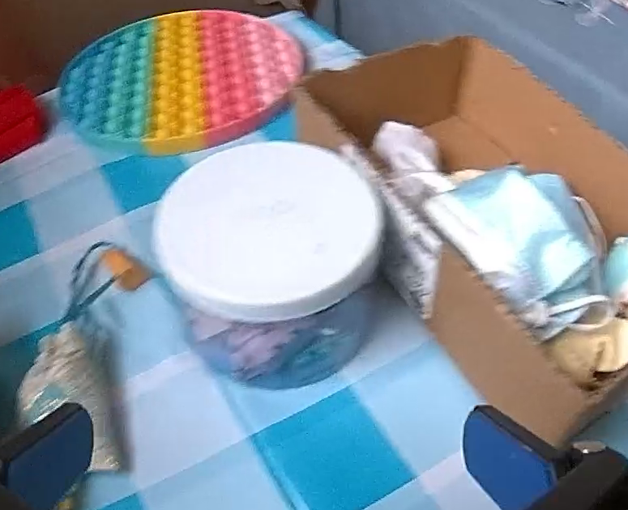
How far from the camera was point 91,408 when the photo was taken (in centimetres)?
25.5

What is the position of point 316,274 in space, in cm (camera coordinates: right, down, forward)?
(0.1, 0.8, 24.0)

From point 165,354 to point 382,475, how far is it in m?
0.123

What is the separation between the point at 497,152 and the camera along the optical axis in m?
0.384

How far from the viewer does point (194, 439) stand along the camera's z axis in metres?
0.265

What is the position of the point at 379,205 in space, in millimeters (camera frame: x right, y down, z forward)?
(30, -23, 279)

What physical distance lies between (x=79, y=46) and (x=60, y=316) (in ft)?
3.182

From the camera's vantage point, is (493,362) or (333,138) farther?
(333,138)

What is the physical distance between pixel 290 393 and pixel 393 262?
8.1 centimetres

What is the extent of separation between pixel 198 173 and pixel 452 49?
19.5 cm

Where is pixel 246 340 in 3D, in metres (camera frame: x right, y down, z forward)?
(-0.029, 0.037, 0.256)

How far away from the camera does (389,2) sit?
3.149 feet

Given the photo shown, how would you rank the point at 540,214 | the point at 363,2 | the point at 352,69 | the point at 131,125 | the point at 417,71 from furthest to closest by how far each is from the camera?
the point at 363,2
the point at 131,125
the point at 417,71
the point at 352,69
the point at 540,214

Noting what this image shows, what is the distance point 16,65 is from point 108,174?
2.376 feet

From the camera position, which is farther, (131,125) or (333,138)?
(131,125)

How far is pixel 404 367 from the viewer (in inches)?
11.42

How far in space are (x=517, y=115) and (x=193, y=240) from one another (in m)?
0.225

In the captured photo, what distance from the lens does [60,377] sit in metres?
0.258

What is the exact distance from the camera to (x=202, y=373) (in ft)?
0.949

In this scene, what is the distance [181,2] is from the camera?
1167mm

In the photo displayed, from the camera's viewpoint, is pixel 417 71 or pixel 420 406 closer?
pixel 420 406

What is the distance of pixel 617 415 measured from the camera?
265 millimetres

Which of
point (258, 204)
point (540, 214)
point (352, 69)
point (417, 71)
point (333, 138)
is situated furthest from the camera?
point (417, 71)
